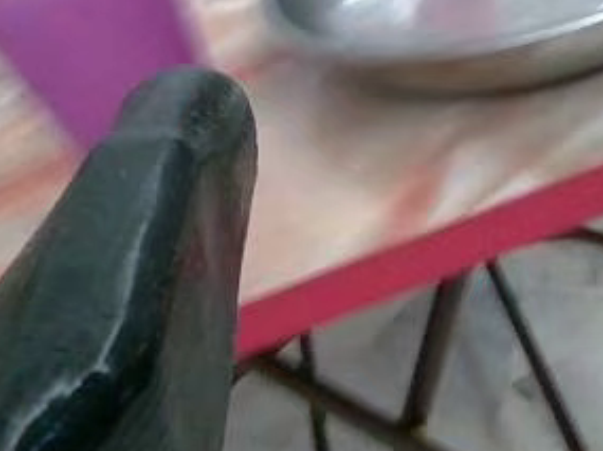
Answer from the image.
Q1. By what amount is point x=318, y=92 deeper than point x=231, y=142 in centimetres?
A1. About 21.4 cm

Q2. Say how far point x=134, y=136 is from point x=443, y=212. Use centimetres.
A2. About 15.7 cm

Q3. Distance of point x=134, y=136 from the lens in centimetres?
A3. About 7.8 cm

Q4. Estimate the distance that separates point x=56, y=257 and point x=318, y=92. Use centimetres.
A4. About 24.3 cm

